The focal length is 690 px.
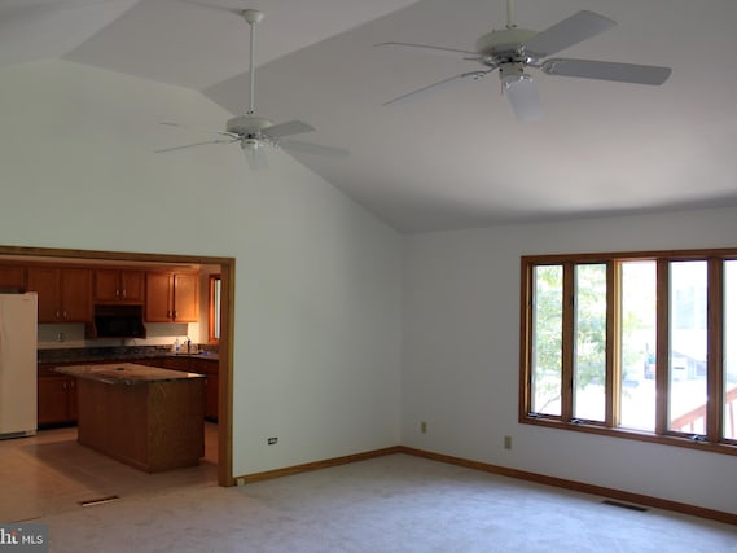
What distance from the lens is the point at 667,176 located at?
491 centimetres

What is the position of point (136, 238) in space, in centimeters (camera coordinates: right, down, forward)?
(-187, -30, 555)

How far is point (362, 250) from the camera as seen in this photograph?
23.7 ft

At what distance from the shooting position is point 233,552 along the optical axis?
445 cm

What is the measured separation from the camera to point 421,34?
4.08 meters

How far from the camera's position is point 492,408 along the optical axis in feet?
21.8

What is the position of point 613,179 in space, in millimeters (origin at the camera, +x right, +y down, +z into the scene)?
(1841, -730, 5152)

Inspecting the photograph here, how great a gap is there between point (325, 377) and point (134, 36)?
3628 millimetres

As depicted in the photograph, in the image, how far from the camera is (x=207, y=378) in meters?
9.02

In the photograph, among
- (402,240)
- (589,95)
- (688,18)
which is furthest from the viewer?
(402,240)

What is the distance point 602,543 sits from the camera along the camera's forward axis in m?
4.66

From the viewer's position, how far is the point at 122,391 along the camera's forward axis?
22.6ft

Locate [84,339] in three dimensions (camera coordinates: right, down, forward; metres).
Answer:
(-3.89, 0.87, 9.45)

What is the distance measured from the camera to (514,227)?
6553 mm

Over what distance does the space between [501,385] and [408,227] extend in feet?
6.34

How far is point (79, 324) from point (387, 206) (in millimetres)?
4995

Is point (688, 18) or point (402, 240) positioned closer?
point (688, 18)

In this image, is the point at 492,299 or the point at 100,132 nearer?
the point at 100,132

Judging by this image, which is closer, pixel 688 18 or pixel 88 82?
pixel 688 18

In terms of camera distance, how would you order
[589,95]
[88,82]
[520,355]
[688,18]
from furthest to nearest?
[520,355] → [88,82] → [589,95] → [688,18]

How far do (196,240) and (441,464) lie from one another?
3.29 m

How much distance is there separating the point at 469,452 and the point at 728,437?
2.42 meters

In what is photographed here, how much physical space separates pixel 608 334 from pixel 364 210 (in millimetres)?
2750
